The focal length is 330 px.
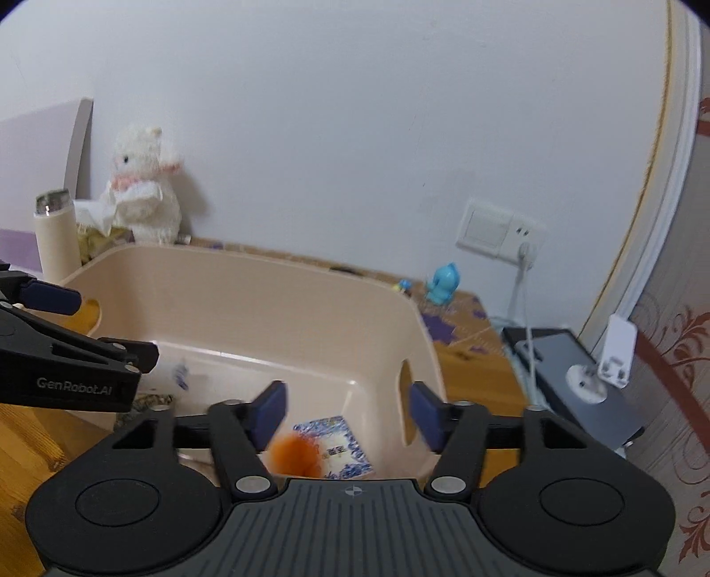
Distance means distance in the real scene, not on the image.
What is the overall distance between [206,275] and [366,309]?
15.9 centimetres

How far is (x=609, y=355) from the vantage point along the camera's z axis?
1.400ft

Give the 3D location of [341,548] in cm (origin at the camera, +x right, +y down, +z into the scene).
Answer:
(-0.2, 3.7, 4.2)

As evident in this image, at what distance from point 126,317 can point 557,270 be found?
2.432ft

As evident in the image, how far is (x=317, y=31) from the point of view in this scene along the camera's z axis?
39.1cm

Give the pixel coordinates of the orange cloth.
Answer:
(295,453)

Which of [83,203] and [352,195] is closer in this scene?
[83,203]

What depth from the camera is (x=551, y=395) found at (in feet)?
1.56

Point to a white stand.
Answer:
(595,382)

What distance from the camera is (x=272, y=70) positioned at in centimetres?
42.9

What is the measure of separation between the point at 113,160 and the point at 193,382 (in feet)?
1.38

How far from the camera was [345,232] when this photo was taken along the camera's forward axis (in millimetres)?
584

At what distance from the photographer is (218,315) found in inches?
12.55

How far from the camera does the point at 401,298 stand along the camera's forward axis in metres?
0.29

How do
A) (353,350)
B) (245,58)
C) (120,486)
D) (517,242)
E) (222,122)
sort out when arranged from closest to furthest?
(120,486) < (353,350) < (245,58) < (222,122) < (517,242)

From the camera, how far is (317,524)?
0.05m

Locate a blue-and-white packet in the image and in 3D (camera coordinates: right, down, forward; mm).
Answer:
(342, 440), at (-11, 108, 261)

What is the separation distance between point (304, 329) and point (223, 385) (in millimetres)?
100

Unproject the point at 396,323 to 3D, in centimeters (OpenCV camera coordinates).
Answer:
(3.7, 1.2, 29.8)

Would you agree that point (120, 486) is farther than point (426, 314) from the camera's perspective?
No
